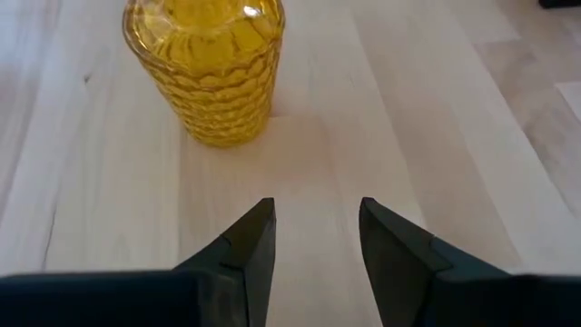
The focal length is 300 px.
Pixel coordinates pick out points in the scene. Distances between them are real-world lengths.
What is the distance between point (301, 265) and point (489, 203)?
0.401 ft

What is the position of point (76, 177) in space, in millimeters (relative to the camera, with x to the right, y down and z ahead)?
(-127, 8, 172)

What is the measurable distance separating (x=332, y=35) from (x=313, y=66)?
38 millimetres

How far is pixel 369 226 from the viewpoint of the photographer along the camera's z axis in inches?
3.80

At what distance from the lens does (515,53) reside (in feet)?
0.790

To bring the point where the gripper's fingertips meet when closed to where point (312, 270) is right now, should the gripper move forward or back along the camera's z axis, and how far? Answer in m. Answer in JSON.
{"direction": "forward", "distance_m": 0.048}

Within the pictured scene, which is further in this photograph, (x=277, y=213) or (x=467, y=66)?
(x=467, y=66)

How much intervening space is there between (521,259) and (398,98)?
0.124m

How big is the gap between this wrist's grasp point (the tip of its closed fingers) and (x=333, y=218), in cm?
6.4

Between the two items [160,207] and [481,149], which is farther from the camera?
[481,149]

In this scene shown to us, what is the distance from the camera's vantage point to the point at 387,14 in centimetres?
25.3

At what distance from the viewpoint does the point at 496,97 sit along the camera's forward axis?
218 mm

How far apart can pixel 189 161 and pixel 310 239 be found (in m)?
0.087

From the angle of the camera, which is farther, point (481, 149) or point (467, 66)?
point (467, 66)

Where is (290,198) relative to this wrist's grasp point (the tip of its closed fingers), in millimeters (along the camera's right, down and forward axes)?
(-12, 1, 65)

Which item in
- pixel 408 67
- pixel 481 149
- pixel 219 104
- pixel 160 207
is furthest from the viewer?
pixel 408 67

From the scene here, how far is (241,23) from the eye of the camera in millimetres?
126

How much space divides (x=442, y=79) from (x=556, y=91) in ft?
0.292

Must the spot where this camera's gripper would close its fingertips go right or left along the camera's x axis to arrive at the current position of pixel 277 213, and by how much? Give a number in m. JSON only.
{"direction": "left", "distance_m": 0.019}

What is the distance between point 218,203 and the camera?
17.0cm

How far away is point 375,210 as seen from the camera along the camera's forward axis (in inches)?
3.69

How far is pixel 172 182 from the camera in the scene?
0.572 feet

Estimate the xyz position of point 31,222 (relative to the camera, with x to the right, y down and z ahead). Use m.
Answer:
(-0.142, 0.032, 0.159)

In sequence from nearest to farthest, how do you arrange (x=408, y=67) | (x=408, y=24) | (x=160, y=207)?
(x=160, y=207) → (x=408, y=67) → (x=408, y=24)

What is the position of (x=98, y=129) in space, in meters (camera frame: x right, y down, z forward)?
(-0.124, -0.022, 0.187)

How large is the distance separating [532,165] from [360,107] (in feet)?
0.391

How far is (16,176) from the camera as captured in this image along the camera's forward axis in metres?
0.170
